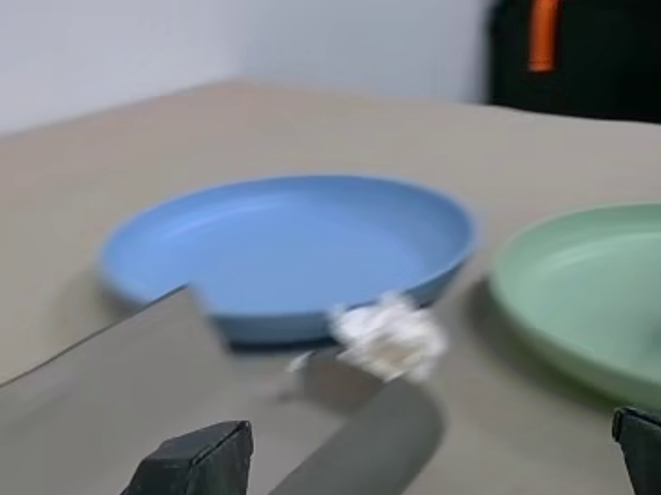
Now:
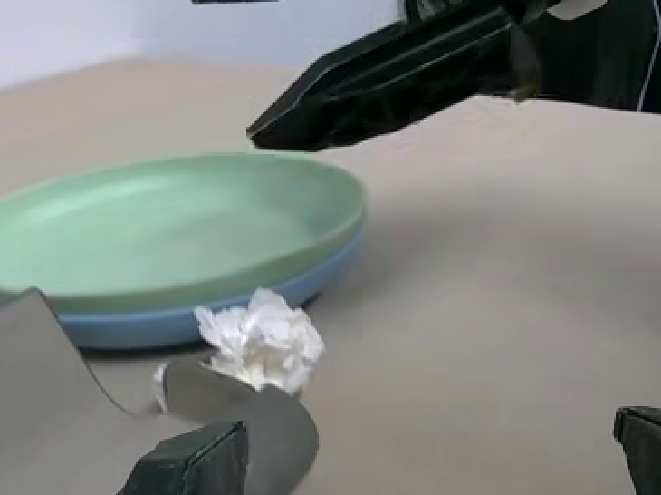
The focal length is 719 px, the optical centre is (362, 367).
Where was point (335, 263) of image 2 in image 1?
[453, 273]
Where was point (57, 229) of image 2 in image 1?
[190, 237]
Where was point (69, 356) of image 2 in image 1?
[221, 346]
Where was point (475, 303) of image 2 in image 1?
[582, 314]
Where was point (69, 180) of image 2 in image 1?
[200, 193]
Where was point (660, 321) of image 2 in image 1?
out of view
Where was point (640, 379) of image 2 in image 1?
out of view
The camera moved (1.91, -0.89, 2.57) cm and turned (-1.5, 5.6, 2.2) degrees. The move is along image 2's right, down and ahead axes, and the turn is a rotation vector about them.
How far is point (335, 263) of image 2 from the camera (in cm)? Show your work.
Match in image 1: (453, 273)
Lens distortion: small
Without the rotation = (453, 273) rotated by (1.5, -5.6, -2.2) degrees = (378, 252)
Disparity in x = 378 − 335 = 43 px
Pixels from centre = 378 − 362 = 16 px
Depth = (focal length × move right − pixels from centre × move ahead) / disparity = (719 × 1.91 − 16 × 2.57) / 43 = (1373.29 − 41.12) / 43 = 1332.17 / 43 = 31.0 cm
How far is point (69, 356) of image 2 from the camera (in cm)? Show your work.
Match in image 1: (221, 346)
Lens distortion: small
Without the rotation = (221, 346) rotated by (1.5, -5.6, -2.2) degrees = (145, 333)
Disparity in x = 145 − 69 = 76 px
Pixels from centre = 145 − 362 = -217 px
Depth = (focal length × move right − pixels from centre × move ahead) / disparity = (719 × 1.91 − (-217) × 2.57) / 76 = (1373.29 − (-557.69)) / 76 = 1930.98 / 76 = 25.4 cm
